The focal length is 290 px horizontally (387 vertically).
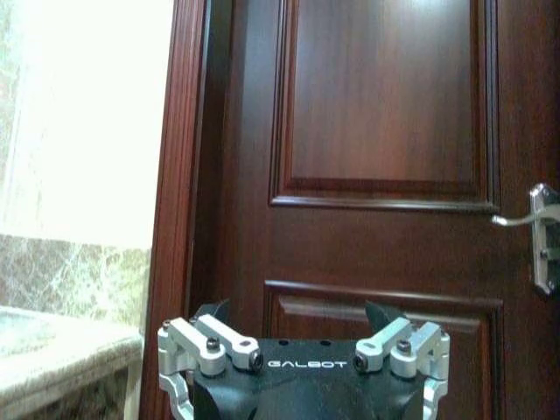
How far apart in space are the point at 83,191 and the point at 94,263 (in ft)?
0.41

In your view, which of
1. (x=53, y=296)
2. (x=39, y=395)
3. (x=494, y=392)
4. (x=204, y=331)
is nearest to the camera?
(x=204, y=331)

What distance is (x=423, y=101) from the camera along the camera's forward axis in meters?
0.57

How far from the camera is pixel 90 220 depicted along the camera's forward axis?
0.59 m

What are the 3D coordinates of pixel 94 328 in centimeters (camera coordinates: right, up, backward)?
(-34.4, -15.8, -51.3)

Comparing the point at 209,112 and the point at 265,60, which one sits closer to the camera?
the point at 209,112

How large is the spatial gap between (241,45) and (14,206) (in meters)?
0.56

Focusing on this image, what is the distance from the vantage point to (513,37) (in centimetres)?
55.0

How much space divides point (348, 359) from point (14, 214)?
783 mm

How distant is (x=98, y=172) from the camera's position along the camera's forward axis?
59.8 centimetres

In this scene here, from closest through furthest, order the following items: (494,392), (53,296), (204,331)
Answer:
(204,331)
(494,392)
(53,296)

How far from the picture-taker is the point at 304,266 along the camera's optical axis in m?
0.58

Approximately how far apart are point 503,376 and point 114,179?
2.583 ft

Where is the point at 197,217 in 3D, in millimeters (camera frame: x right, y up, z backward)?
(-167, -7, -546)

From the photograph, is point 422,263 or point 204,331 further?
point 422,263

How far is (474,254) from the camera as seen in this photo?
1.731ft

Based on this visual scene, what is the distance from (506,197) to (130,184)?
72.3cm

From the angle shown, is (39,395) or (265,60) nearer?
(39,395)

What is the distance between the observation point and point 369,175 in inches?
22.85

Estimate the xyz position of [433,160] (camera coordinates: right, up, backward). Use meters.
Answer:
(0.291, 0.076, -0.559)

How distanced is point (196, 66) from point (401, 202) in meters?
0.45

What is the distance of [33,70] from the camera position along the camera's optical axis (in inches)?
25.89

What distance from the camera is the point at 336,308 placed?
0.57 metres
